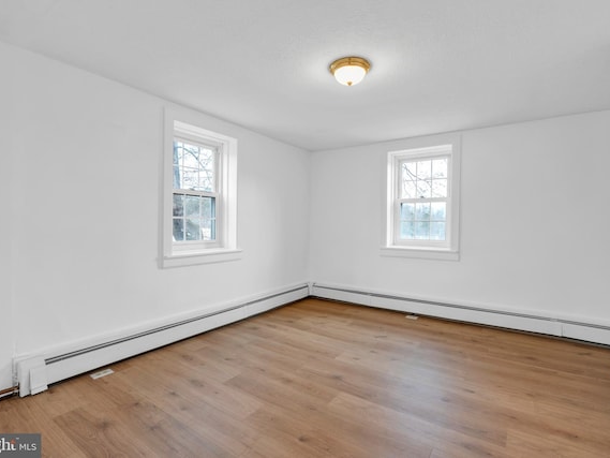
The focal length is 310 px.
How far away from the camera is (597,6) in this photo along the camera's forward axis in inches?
66.2

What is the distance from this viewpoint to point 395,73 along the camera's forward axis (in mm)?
2469

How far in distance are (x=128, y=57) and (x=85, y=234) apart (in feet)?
4.59

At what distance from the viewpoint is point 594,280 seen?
3173 mm

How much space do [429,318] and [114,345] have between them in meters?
3.52

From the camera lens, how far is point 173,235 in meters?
3.27

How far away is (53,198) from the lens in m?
2.36

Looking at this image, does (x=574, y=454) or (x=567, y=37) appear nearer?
(x=574, y=454)

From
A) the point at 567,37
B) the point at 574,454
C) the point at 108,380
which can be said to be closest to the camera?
the point at 574,454

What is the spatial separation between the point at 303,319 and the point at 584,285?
308 centimetres

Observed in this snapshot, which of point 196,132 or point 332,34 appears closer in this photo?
point 332,34

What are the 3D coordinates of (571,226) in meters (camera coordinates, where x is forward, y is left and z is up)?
(3.28, -2.84, 0.02)

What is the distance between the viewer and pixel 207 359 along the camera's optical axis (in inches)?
110

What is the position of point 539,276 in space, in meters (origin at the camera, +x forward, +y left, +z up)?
(3.43, -2.62, -0.53)

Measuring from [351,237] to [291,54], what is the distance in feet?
9.85

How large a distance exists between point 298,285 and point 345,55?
345cm

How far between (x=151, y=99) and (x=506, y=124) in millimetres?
3837

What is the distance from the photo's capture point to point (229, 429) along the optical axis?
186 centimetres

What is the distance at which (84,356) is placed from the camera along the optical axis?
249cm

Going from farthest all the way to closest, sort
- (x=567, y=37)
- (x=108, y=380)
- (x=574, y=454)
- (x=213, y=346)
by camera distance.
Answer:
1. (x=213, y=346)
2. (x=108, y=380)
3. (x=567, y=37)
4. (x=574, y=454)

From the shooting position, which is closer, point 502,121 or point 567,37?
point 567,37

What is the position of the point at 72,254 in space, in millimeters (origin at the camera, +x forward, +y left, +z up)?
(2467, 1813, -201)

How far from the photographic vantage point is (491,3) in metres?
1.67
